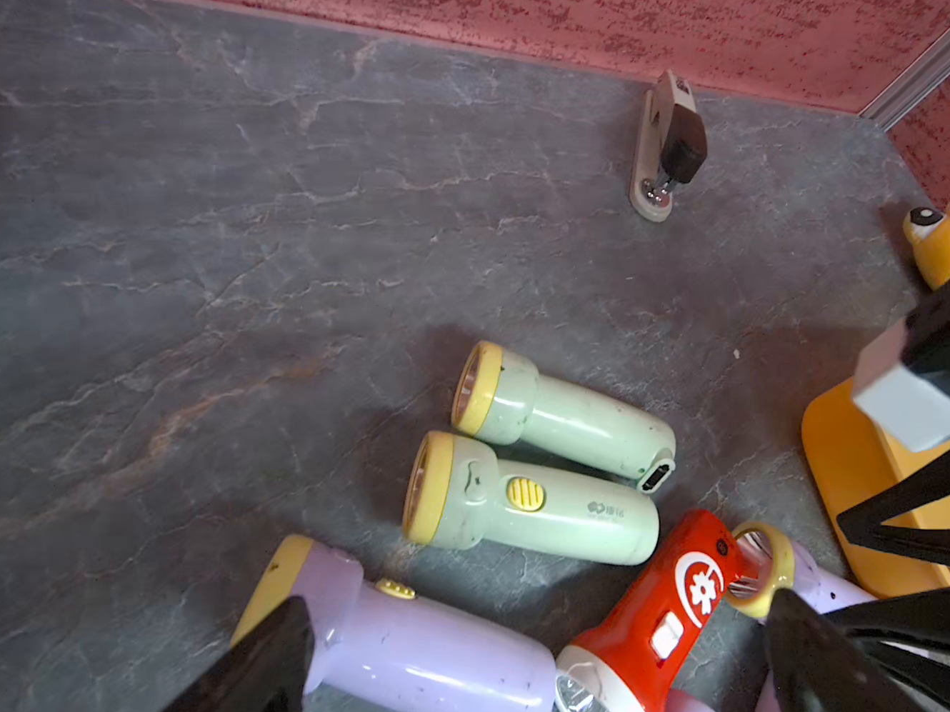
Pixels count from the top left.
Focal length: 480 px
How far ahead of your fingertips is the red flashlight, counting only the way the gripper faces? For the fingertips to be even with the red flashlight, the arm must advance 6.0 cm.
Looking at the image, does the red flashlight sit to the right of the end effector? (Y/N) Y
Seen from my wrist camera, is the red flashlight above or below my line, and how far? In tool coordinates, the vertical delta from the gripper's pointing axis to the red flashlight is 11.1 cm down.
